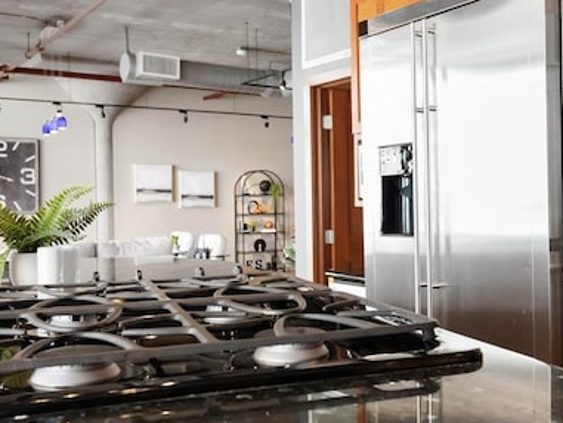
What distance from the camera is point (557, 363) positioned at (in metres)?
2.04

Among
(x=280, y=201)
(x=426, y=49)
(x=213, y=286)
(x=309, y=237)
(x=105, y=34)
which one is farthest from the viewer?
(x=280, y=201)

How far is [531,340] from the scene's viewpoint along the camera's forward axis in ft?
6.84

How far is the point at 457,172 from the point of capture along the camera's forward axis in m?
2.35

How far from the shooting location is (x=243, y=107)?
11.0 metres

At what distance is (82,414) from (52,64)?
908 centimetres

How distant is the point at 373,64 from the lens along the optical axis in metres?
2.74

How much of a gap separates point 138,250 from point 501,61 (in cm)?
511

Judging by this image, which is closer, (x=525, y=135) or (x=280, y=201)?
(x=525, y=135)

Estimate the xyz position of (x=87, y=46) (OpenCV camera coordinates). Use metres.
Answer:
(-2.23, -1.91, 8.43)

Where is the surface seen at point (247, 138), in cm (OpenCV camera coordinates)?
(-52, -113, 1105)

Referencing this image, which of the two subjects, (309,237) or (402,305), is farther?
(309,237)

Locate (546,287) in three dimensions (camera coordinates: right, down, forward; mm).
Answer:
(784, 226, 2025)

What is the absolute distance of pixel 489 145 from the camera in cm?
223

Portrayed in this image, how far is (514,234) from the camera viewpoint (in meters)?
2.13

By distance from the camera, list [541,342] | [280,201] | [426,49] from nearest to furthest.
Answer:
[541,342] → [426,49] → [280,201]

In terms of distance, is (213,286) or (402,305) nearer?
(213,286)

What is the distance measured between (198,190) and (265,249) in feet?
4.49

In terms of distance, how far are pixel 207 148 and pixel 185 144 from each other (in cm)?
35

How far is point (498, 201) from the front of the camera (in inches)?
86.4

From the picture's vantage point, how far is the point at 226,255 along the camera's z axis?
423 inches

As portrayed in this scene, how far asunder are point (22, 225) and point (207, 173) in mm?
8575

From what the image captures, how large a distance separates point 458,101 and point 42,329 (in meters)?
1.76
